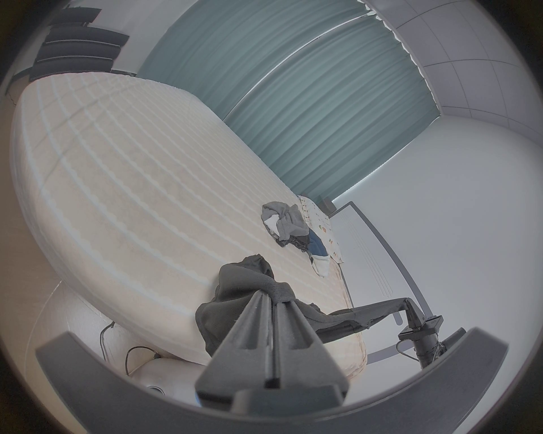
Input: What depth would a depth sensor at the camera report for point (218, 91)? Roughly is fine. Spell it out.
Output: One hundred twenty-nine centimetres.
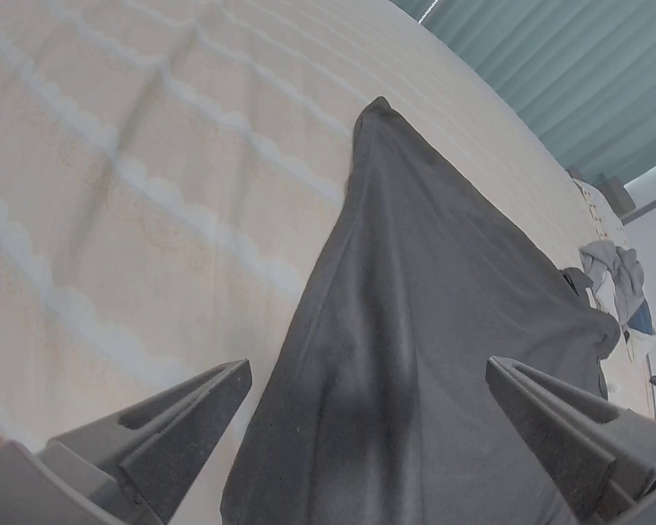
Input: What depth would a depth sensor at the camera report for point (390, 222)? Roughly is fine. Spell it out.
Output: Eighteen centimetres.
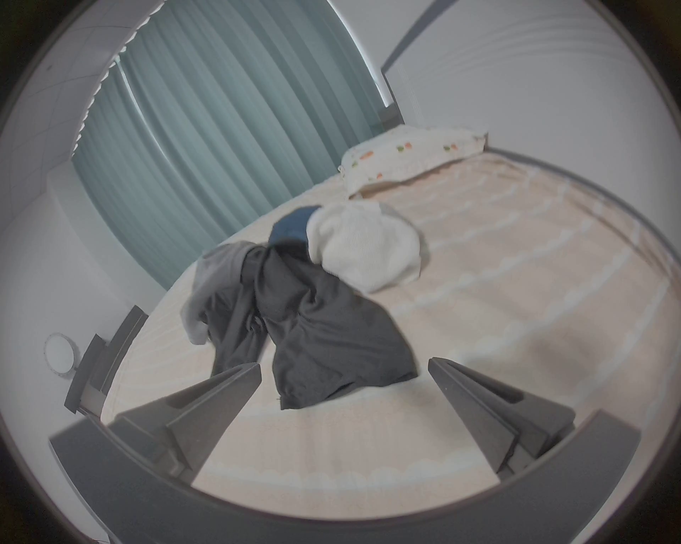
Input: What depth would a depth sensor at the camera report for point (442, 251)? Roughly is fine. Spell it out.
Output: Twenty-three centimetres.
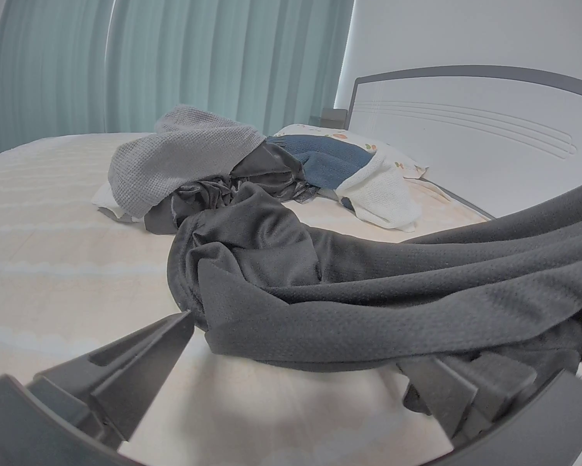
Input: What depth would a depth sensor at the camera report for point (218, 72)? Roughly is fine. Spell it out.
Output: One hundred two centimetres.
